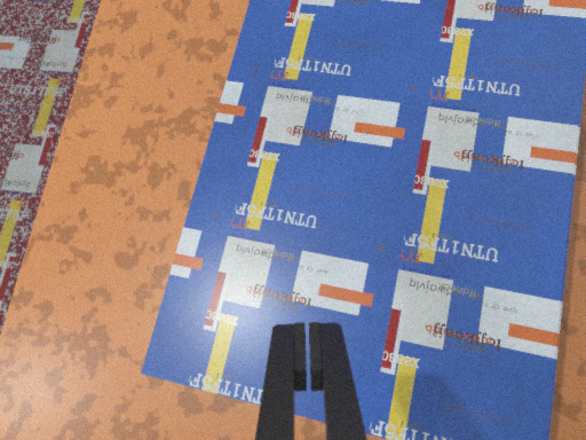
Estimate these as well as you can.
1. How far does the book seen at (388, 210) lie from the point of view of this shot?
That's 18.9 centimeters.
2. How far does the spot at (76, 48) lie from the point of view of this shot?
That's 144.1 centimeters.
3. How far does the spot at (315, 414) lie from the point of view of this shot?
That's 17.3 centimeters.
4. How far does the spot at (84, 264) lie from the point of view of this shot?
That's 22.3 centimeters.
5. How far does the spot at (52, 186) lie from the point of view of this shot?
That's 23.7 centimeters.
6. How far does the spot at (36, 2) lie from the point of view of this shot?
That's 151.3 centimeters.
